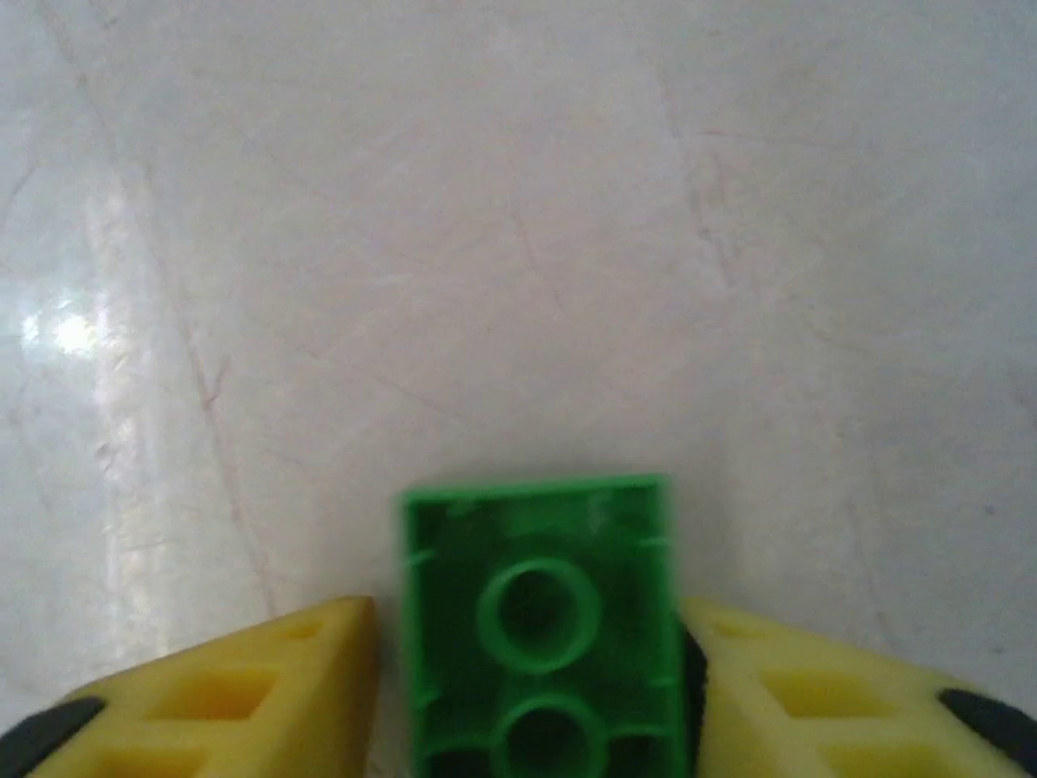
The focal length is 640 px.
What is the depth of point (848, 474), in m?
0.097
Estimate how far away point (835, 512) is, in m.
0.096
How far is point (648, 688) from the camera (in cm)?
7.7
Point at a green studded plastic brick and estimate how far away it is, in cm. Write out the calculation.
Pixel: (541, 624)
Opposite edges: (408, 640), (675, 626)
Span in the image = sqrt((675 - 408)**2 + (640 - 626)**2) = 267 px
Real span ~ 3.2 cm
Depth = focal length * real span / span in the image = 640 * 3.2 / 267 = 7.7 cm
